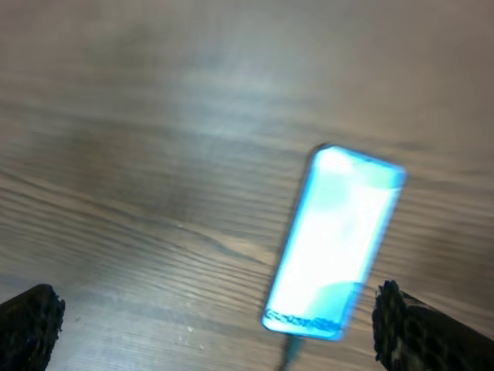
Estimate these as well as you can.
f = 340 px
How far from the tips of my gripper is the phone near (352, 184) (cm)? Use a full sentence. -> The separation between the fingertips and the phone measures 20.1 cm.
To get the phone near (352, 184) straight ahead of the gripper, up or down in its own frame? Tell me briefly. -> Move down.
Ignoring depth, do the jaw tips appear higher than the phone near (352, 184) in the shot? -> No.
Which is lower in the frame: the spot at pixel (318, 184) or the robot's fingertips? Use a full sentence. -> The robot's fingertips are lower in the frame.
